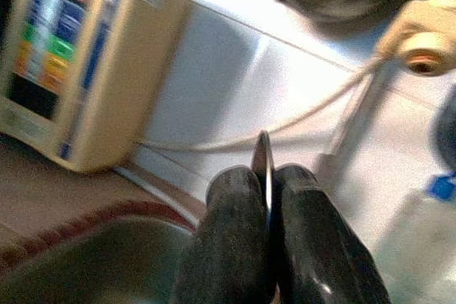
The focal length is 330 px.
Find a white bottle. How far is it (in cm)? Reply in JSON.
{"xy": [429, 230], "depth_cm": 40.5}
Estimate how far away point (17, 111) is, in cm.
38.5
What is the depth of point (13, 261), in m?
0.268
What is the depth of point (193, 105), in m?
0.518
